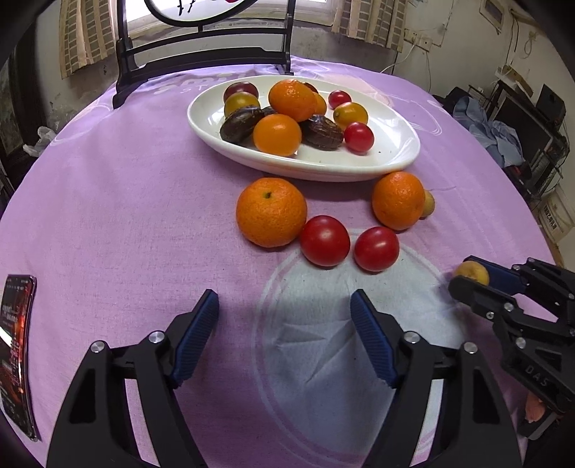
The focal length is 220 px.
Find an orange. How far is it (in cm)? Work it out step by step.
Location: (271, 212)
Opposite edges: (235, 213), (307, 213)
Span in the image = 307 - 235 = 72 px
Physical span: about 4.2 cm
Depth = focal length * physical span / span in the image = 220 * 4.2 / 72 = 12.8 cm
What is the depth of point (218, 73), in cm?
34.3
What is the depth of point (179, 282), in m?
0.122
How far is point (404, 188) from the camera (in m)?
0.136
